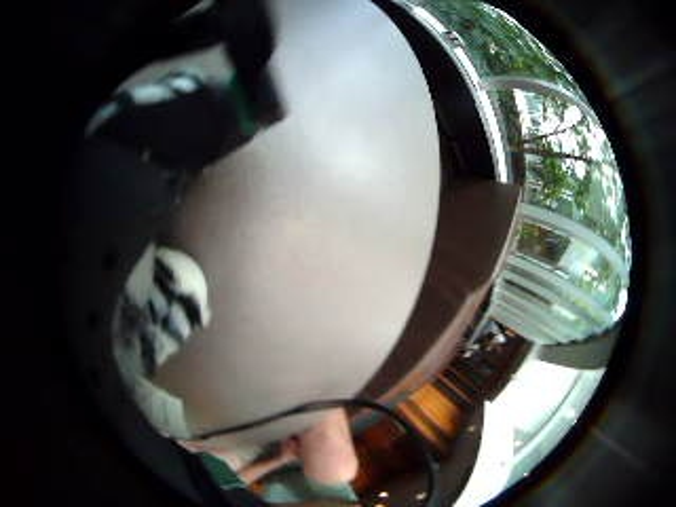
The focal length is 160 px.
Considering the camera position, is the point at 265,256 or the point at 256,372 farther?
the point at 256,372

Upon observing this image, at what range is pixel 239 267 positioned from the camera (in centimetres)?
7.5

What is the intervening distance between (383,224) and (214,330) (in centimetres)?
13.5

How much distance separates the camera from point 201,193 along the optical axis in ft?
0.182

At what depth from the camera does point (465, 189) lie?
0.768m

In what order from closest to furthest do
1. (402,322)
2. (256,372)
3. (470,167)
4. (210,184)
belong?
(210,184), (256,372), (402,322), (470,167)

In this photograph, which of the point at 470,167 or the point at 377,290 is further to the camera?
the point at 470,167

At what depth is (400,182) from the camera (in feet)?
0.344

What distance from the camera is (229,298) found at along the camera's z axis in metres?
0.076

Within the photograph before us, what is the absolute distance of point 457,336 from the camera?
65.7 centimetres

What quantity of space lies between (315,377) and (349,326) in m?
0.078

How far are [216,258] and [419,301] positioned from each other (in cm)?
70.8

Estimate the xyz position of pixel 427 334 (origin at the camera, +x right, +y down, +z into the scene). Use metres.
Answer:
(0.320, 0.343, 0.507)

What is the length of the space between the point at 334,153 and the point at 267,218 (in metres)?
0.050

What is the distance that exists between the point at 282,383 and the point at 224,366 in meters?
0.061

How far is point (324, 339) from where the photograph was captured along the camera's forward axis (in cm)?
12.0

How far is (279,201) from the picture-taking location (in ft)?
0.245

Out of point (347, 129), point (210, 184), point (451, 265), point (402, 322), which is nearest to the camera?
point (210, 184)

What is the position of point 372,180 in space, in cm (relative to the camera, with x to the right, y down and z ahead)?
(1.9, -4.0, 9.5)

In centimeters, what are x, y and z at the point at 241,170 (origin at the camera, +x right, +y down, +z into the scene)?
(-4.7, -3.5, 6.2)

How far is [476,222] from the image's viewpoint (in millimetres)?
616

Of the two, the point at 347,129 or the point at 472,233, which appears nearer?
the point at 347,129

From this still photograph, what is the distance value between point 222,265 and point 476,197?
1.039 metres
